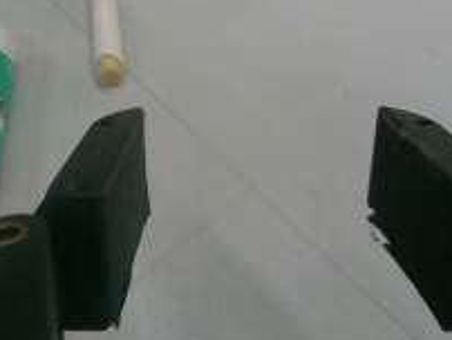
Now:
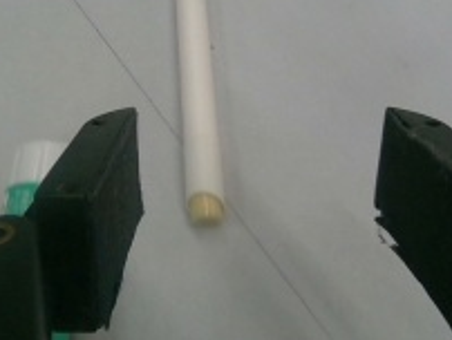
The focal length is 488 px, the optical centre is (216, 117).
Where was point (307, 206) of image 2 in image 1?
[189, 70]
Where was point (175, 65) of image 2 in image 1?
out of view
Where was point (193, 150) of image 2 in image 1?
[99, 33]
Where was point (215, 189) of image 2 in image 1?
[116, 54]
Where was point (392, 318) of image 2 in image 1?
[252, 130]
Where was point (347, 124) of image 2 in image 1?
[220, 21]
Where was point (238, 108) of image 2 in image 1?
[137, 16]
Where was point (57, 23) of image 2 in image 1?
out of view
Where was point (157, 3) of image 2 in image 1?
out of view
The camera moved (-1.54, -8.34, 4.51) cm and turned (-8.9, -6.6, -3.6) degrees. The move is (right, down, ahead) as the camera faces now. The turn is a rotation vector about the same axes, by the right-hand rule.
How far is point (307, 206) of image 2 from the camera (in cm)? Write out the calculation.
Same point in image 1: (189, 70)
Lens distortion: small
Corrected for the turn = (189, 70) rotated by (8.9, 6.6, 3.6) degrees = (251, -8)
Parallax in y = -8 − 206 = -214 px
Pixels from centre = -8 − 117 = -125 px
Depth = (focal length × move down − pixels from centre × move ahead) / parallax = (488 × (-8.34) − (-125) × 4.51) / (-214) = (-4069.92 − (-563.75)) / (-214) = -3506.17 / (-214) = 16.4 cm
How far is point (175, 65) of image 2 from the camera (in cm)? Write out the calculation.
Same point in image 1: out of view, so can't triangulate
Depth by eye ≈ 19.6 cm
